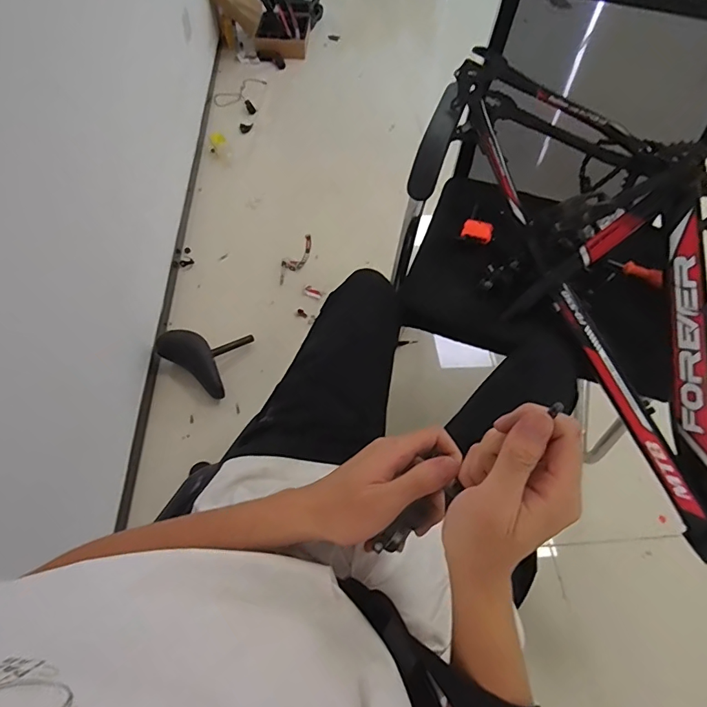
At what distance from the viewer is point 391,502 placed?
32.3 centimetres

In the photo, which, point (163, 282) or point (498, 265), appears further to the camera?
point (163, 282)

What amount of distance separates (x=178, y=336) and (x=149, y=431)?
0.806 ft

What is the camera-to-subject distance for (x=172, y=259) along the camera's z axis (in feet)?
4.664

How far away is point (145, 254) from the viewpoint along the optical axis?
121.7 centimetres

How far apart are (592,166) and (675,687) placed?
0.996 m

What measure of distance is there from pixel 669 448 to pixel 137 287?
115.9 cm

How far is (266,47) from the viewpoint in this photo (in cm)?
223.9

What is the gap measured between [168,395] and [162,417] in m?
0.065

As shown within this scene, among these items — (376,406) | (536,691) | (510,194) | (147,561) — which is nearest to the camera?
(147,561)

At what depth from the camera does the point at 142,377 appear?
1085 millimetres

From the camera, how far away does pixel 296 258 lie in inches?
58.24

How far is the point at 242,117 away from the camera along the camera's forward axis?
6.875 ft

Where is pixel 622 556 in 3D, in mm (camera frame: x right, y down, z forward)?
(595, 450, 1013)

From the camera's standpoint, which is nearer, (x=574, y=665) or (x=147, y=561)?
(x=147, y=561)

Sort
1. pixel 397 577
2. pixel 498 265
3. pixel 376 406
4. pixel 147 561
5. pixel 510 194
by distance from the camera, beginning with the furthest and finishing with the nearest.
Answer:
pixel 498 265, pixel 510 194, pixel 376 406, pixel 397 577, pixel 147 561

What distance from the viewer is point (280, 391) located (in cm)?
59.9

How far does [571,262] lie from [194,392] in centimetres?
92.1

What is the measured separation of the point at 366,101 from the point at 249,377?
1535 millimetres

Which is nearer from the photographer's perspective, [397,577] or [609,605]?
[397,577]

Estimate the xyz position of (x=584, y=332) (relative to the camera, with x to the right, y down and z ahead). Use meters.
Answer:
(0.368, -0.034, 0.726)

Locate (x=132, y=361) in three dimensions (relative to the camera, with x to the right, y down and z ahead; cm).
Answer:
(-51.3, 1.8, 105.4)

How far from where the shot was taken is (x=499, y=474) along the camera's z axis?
261 mm
